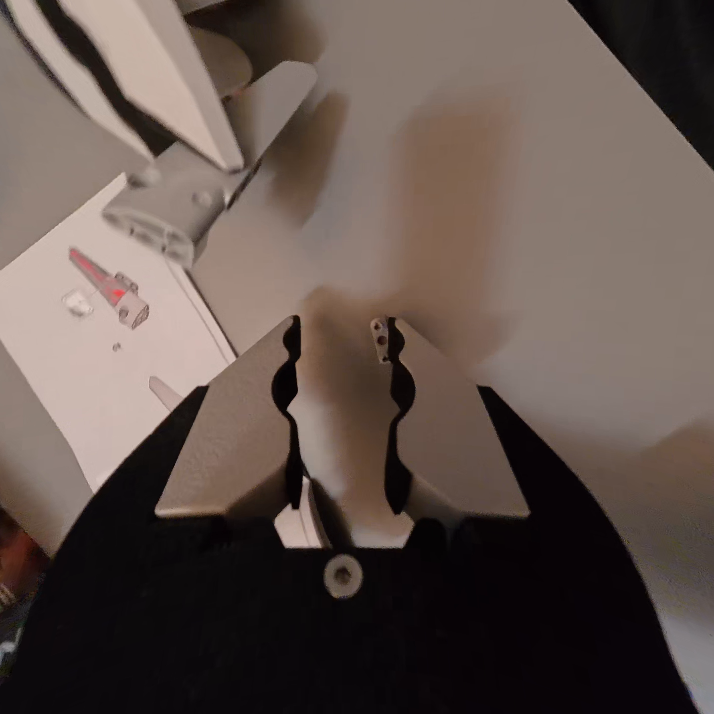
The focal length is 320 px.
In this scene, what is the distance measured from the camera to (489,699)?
0.040 metres

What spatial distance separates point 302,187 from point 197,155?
85 millimetres

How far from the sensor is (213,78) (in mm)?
111

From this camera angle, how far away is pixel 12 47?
16.2 cm

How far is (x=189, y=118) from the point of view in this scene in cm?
7.6

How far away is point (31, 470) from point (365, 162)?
0.277 metres

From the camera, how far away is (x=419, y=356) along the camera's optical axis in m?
0.109

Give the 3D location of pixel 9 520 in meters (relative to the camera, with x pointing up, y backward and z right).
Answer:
(-0.109, -0.208, -0.232)

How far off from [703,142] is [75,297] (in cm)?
33.0

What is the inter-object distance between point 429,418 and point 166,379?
0.163 meters

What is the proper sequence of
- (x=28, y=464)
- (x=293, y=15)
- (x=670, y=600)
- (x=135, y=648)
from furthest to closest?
(x=28, y=464) → (x=670, y=600) → (x=293, y=15) → (x=135, y=648)

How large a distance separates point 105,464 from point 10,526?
0.087 metres

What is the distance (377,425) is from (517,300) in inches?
3.74

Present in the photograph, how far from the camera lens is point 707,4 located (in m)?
0.142

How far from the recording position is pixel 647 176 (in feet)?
0.483

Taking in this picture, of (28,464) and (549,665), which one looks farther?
(28,464)

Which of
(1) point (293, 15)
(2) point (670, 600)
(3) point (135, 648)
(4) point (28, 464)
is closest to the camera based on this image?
(3) point (135, 648)

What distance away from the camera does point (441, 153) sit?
0.503 feet

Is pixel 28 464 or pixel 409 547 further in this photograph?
pixel 28 464

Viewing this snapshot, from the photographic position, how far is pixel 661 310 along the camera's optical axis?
0.510 feet

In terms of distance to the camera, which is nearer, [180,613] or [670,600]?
[180,613]

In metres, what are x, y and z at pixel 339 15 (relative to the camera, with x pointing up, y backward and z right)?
(0.159, -0.148, -0.008)

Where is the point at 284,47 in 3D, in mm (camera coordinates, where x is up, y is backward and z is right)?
(148, -152, -35)
